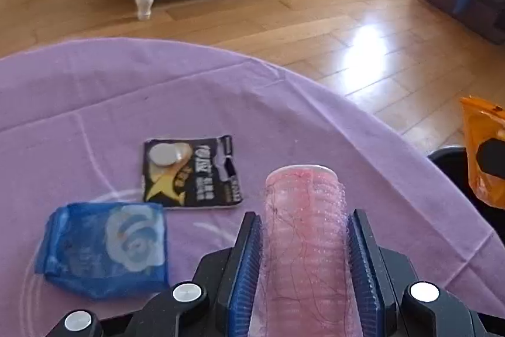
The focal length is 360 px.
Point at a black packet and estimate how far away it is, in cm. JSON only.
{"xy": [191, 173], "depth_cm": 23.2}
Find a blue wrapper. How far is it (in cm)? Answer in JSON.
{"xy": [103, 252], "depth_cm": 16.2}
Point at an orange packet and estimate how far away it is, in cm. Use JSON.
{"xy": [495, 122], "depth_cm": 18.0}
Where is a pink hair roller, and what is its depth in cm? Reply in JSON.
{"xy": [305, 275], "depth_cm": 10.1}
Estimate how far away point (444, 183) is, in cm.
27.7
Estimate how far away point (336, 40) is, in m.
1.64
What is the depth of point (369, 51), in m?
1.64
